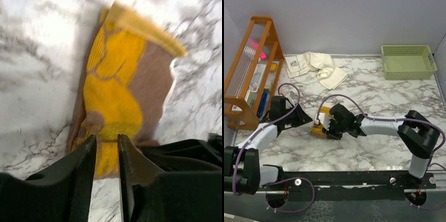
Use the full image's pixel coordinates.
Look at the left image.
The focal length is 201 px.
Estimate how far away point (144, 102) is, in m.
0.25
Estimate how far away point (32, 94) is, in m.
0.17
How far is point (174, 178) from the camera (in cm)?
3.4
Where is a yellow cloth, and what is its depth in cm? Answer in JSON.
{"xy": [117, 92], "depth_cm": 21.7}
